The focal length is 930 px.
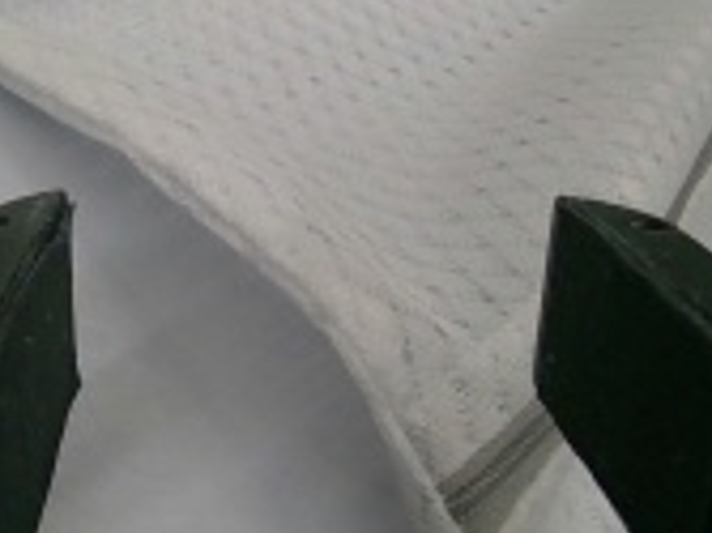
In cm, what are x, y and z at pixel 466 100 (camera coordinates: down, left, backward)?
(-3.3, -2.1, -18.7)

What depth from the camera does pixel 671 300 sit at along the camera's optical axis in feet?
0.275

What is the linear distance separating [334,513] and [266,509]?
11 millimetres

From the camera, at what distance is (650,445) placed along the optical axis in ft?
0.285

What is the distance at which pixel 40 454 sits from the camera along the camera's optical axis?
85 millimetres

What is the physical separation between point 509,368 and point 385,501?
0.096ft

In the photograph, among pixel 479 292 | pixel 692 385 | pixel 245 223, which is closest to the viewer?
pixel 692 385

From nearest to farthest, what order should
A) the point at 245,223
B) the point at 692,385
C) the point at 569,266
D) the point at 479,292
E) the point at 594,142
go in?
the point at 692,385 → the point at 569,266 → the point at 245,223 → the point at 479,292 → the point at 594,142

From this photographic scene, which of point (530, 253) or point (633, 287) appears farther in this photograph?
point (530, 253)

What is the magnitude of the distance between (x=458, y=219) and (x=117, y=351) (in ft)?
0.212

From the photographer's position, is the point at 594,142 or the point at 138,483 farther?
the point at 594,142

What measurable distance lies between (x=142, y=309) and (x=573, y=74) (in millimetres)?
100

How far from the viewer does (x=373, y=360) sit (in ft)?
0.416

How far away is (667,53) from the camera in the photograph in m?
0.190

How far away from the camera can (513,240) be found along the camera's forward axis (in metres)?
0.162

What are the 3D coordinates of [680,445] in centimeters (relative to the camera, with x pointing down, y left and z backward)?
(1.5, -2.7, -8.2)

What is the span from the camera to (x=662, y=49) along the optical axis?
0.193 meters

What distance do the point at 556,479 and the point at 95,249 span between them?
0.264ft

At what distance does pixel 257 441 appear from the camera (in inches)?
5.67

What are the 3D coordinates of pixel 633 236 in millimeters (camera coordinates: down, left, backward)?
(-3, -27, -95)

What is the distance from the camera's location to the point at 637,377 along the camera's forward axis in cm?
8.9

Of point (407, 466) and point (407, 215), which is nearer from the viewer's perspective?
point (407, 466)
